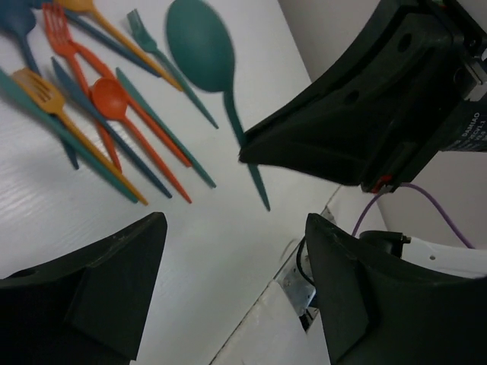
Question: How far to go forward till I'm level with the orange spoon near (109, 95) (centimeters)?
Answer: 20 cm

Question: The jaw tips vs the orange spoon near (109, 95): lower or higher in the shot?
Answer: lower

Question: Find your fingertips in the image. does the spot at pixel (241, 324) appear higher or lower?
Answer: lower

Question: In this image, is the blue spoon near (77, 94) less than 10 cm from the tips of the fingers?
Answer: nope

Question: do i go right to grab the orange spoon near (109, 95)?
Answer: nope

